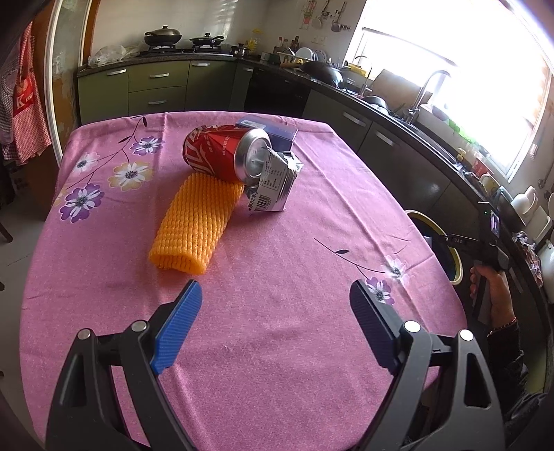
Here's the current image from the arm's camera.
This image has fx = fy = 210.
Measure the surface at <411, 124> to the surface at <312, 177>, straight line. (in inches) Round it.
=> 43 in
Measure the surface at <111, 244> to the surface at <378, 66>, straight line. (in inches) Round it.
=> 70 in
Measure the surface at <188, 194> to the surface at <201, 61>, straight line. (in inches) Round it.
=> 64 in
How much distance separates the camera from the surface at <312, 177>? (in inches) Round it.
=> 14 in
